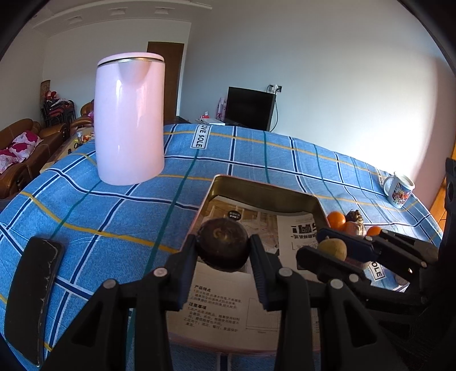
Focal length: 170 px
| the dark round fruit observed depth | 4.1 inches |
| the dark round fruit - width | 1.3 inches |
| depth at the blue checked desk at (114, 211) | 8.0 inches |
